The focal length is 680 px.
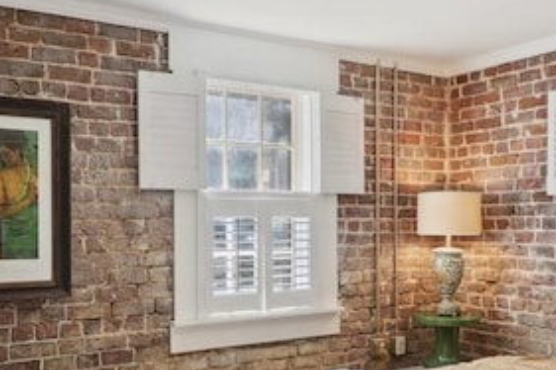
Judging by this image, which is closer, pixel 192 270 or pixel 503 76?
pixel 192 270

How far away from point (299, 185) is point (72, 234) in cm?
156

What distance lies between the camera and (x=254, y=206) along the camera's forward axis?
168 inches

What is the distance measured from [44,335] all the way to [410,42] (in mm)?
2885

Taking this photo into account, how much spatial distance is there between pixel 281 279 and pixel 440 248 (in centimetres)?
130

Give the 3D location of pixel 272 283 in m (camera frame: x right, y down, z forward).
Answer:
(-0.04, 0.63, 4.28)

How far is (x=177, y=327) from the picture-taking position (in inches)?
154

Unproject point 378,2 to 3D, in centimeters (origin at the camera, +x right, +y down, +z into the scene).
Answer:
(53, -96, 372)

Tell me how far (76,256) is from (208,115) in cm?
119

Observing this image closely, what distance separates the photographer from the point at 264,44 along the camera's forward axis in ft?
14.3

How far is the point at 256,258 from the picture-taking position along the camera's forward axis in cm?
425

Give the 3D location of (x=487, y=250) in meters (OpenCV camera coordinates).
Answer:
(1.49, 0.47, 4.84)

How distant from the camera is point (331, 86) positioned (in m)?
4.61

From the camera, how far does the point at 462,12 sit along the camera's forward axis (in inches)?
154

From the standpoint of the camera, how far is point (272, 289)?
4282 millimetres

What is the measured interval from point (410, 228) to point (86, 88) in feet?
8.23

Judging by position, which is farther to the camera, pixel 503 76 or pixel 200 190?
pixel 503 76

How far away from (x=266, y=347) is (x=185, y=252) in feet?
2.80

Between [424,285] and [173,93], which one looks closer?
[173,93]

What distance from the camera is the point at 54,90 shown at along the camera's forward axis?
3638 mm

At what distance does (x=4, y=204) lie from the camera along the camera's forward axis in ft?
11.2
